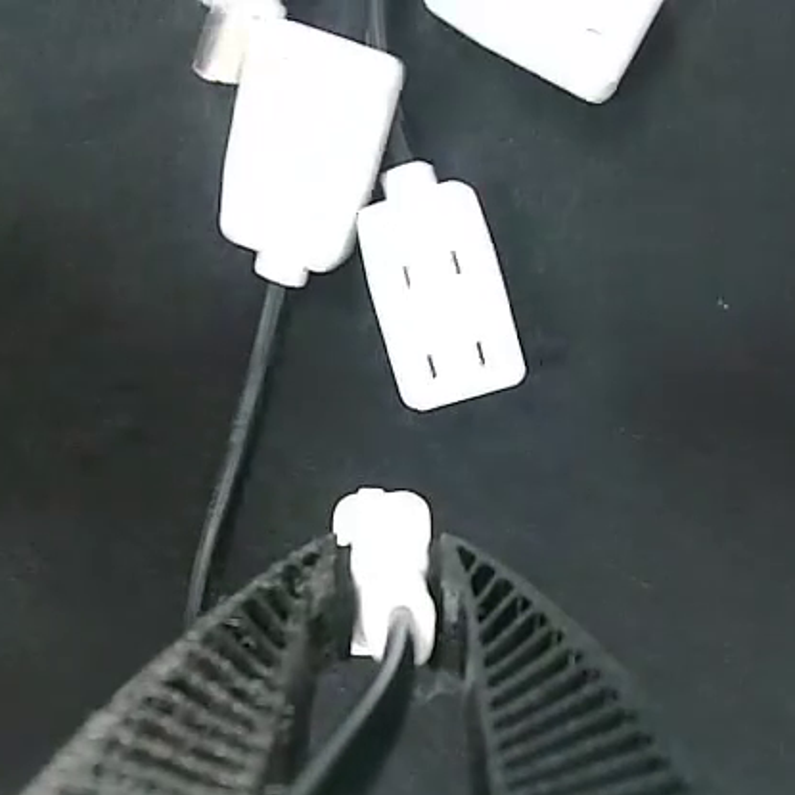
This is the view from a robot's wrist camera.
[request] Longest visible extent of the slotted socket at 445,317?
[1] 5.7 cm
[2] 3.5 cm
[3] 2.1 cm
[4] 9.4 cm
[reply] [1] 5.7 cm
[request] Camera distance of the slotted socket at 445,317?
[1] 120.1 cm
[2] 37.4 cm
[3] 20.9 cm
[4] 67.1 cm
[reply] [3] 20.9 cm
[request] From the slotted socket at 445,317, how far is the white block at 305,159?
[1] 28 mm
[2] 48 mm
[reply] [2] 48 mm
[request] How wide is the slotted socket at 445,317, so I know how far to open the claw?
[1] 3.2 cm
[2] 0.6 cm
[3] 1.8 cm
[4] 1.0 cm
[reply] [1] 3.2 cm
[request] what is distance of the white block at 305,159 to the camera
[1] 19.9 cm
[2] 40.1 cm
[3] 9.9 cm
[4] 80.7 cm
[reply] [1] 19.9 cm
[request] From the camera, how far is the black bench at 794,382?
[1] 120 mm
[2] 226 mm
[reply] [2] 226 mm
